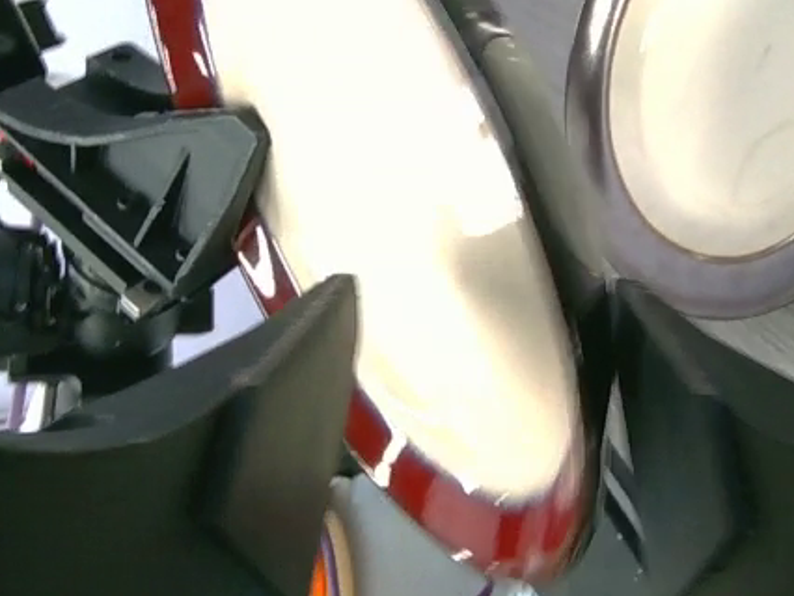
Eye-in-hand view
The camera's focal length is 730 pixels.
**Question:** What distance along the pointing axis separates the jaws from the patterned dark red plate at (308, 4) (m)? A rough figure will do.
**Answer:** I'd say 0.07 m.

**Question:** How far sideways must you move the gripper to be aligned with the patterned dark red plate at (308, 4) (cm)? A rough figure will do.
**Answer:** 4 cm to the left, approximately.

